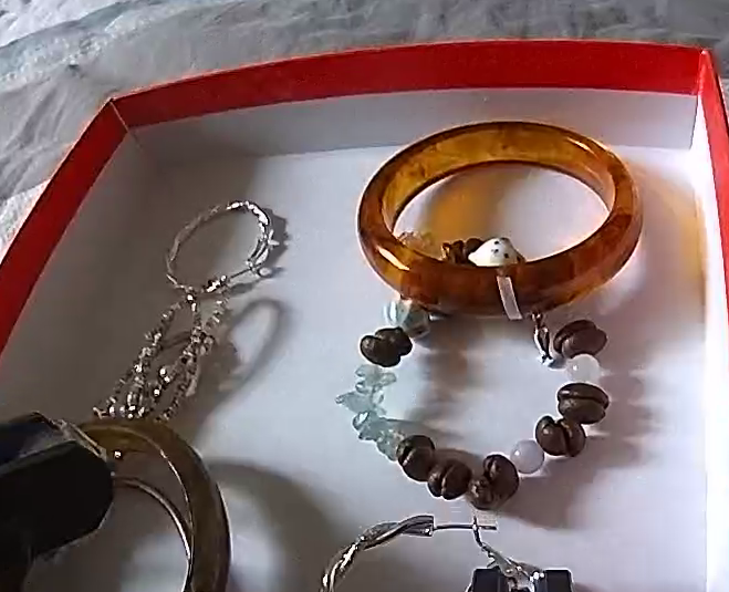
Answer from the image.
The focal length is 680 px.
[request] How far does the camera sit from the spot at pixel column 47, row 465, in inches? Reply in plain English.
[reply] The distance from the camera to the spot at pixel column 47, row 465 is 4.7 inches.
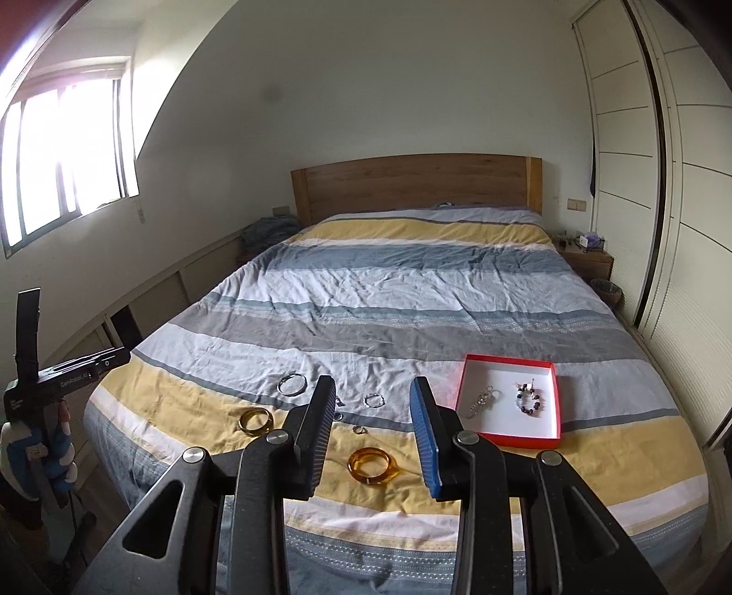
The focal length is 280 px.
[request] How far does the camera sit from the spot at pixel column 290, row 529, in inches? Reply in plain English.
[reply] The distance from the camera to the spot at pixel column 290, row 529 is 12.7 inches.
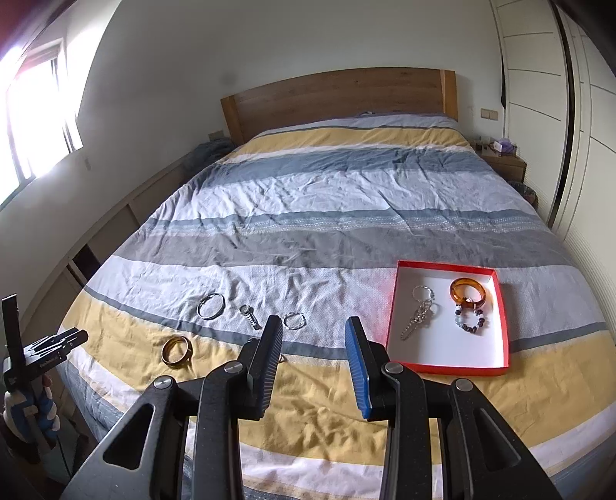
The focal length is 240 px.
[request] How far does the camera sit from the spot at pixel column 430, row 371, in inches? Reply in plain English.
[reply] The distance from the camera to the spot at pixel column 430, row 371 is 11.5 inches.
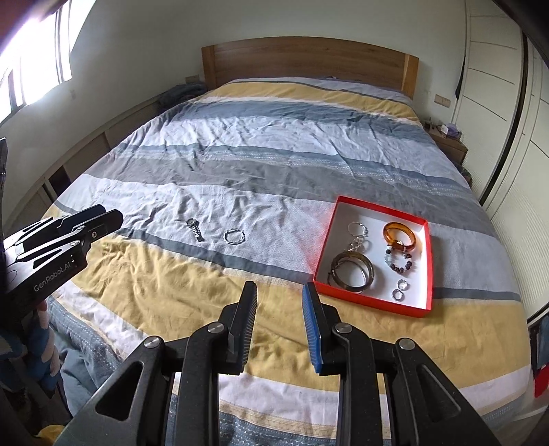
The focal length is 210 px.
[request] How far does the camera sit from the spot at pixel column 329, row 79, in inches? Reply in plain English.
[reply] The distance from the camera to the spot at pixel column 329, row 79 is 49.8 inches.
